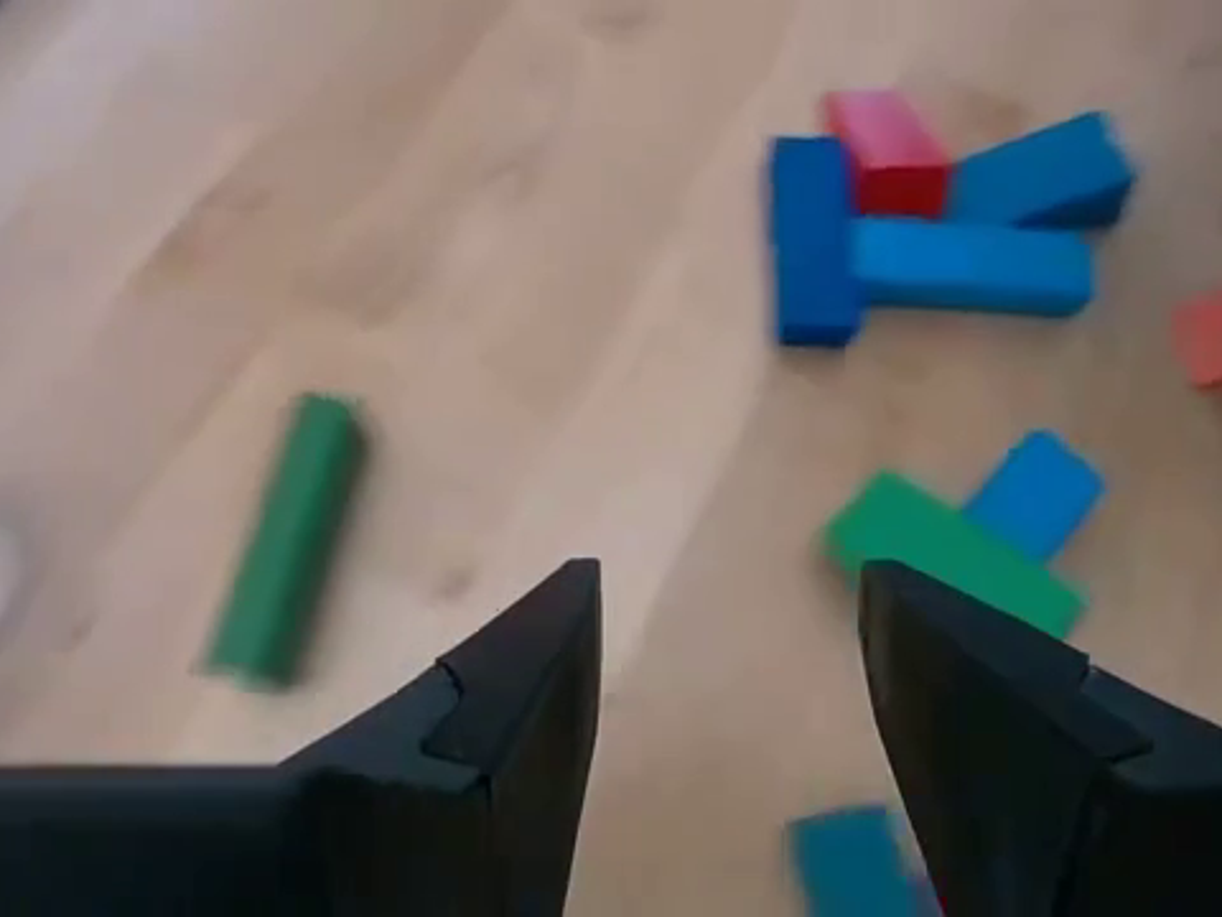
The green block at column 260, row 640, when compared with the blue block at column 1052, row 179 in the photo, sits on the left.
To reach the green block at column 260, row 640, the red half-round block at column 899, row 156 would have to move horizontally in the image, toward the left.
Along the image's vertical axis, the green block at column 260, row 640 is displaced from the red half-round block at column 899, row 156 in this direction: down.
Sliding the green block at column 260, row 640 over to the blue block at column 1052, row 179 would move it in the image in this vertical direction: up.
